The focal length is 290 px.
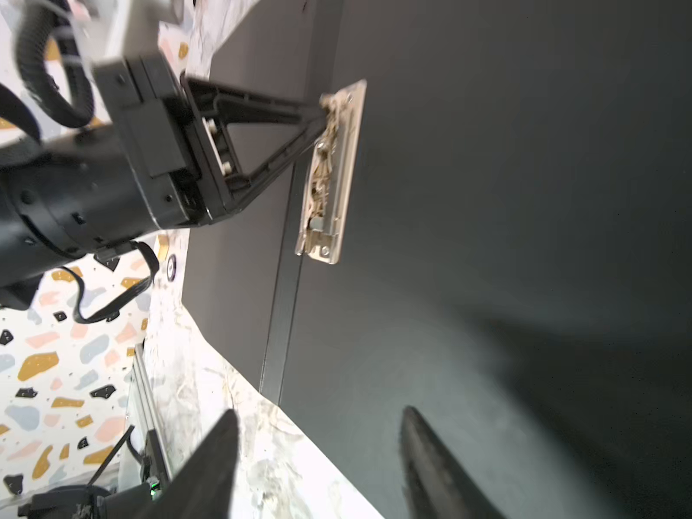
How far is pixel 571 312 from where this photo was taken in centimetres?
9.9

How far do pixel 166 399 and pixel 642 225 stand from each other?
1.658 ft

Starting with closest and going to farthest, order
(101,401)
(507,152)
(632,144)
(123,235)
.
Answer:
1. (632,144)
2. (507,152)
3. (123,235)
4. (101,401)

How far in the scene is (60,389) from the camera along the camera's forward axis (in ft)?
1.681

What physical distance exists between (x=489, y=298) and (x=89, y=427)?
808 mm

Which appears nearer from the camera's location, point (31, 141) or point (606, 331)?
point (606, 331)

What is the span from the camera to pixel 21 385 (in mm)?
471

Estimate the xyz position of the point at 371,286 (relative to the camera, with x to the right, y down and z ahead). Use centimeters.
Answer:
(1.2, 1.3, 15.3)

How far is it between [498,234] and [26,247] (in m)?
0.208

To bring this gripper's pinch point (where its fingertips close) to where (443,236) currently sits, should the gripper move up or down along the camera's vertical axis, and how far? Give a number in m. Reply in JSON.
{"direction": "up", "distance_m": 0.059}

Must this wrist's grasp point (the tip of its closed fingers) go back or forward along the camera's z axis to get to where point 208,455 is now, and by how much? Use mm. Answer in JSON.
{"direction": "back", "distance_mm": 24}

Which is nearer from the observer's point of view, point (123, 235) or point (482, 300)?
point (482, 300)

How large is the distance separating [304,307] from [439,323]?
9.0cm

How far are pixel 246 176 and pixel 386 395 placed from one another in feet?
0.415

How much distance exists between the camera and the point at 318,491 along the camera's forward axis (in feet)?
0.571

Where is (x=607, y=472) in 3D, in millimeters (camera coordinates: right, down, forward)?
(74, 57, 91)

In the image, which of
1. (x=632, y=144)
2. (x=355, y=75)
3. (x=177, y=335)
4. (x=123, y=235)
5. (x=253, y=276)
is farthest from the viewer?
(x=177, y=335)

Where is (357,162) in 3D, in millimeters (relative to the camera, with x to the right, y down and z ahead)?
(6, -51, 165)

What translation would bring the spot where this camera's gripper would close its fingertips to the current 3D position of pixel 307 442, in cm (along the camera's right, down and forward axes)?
(-1.6, 5.9, 8.9)

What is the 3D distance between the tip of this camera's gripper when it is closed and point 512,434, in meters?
0.069

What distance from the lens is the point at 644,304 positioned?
88mm

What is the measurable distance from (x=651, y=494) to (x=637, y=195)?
7.5 cm

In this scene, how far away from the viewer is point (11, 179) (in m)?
0.115

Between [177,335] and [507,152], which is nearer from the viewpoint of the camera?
[507,152]

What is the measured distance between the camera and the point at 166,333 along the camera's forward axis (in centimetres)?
42.5

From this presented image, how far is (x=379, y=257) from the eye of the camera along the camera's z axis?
0.151m

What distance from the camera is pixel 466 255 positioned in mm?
122
